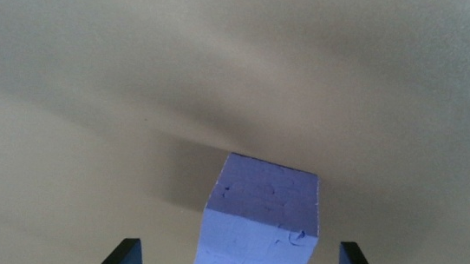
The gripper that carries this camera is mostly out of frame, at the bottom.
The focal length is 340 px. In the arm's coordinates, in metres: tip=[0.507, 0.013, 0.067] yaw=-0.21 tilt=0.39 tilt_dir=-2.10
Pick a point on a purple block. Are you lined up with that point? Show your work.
Purple block: pixel (260, 223)
Where the gripper would land: (246, 234)
Offset right in the picture ≈ 0.008 m
Offset up in the picture ≈ 0.008 m
Picture right, in the arm's axes = (cos(yaw), sin(yaw)) = (cos(-0.21), sin(-0.21)) = (0.978, -0.208)
Picture up, in the arm's axes = (-sin(yaw), cos(yaw)) = (0.208, 0.978)
Move = offset right × picture right + offset up × picture up = 0.008 × (0.978, -0.208) + 0.008 × (0.208, 0.978) = (0.009, 0.006) m
Target = tip + move = (0.507, 0.013) + (0.009, 0.006) = (0.516, 0.019) m
Distance to move = √(0.009² + 0.006²) = 0.011 m
Lined up (within 0.02 m)? 0.011 < 0.02, so yes
